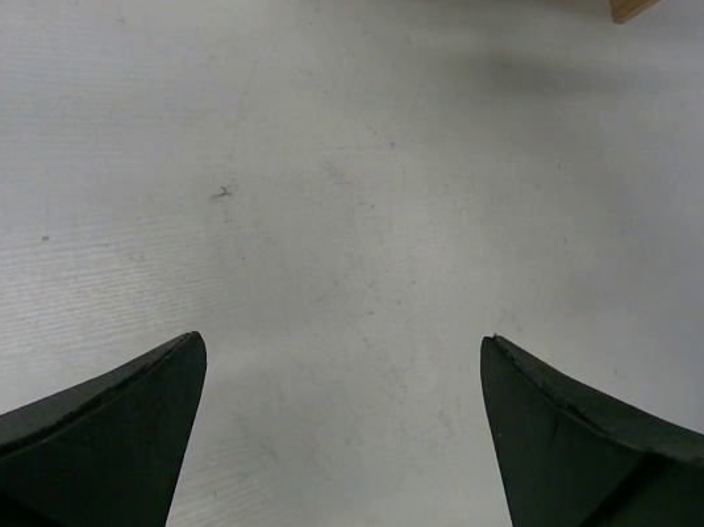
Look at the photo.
Question: Work out how far the spot at pixel (378, 196) is from the camera's viewpoint. A rough figure will do. Don't use digits.
Answer: Thirty-nine centimetres.

Question: What's the straight distance from the spot at pixel (71, 313) over to the spot at pixel (3, 369)? A rough figure will do. Don't use digits.
Answer: Four centimetres.

Question: What's the camera's distance to the spot at pixel (578, 521)? A rough figure will do. Don't use digits.
Answer: Eight centimetres.

Question: Has the spot at pixel (71, 313) got more than 13 centimetres of space between it and the camera? Return a boolean.
Answer: True

Question: Say the depth of the spot at pixel (3, 369). A rough figure will do. Don't use digits.
Answer: Twenty-eight centimetres.

Question: How far does the spot at pixel (663, 36) lie from the point of view of this shot? A rough figure will do. Don't use digits.
Answer: Fifty-seven centimetres.

Question: So is the spot at pixel (69, 167) further from the camera than 80 centimetres, would you say? Return a boolean.
Answer: False

